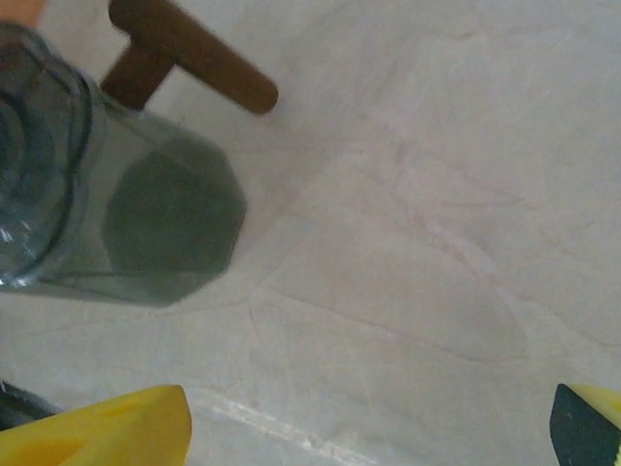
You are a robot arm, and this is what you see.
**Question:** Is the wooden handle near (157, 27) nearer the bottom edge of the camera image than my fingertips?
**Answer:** No

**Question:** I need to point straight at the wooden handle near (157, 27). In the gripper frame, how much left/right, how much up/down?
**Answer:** Left by 72mm; up by 69mm

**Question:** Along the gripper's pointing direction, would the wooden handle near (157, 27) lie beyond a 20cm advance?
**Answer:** No

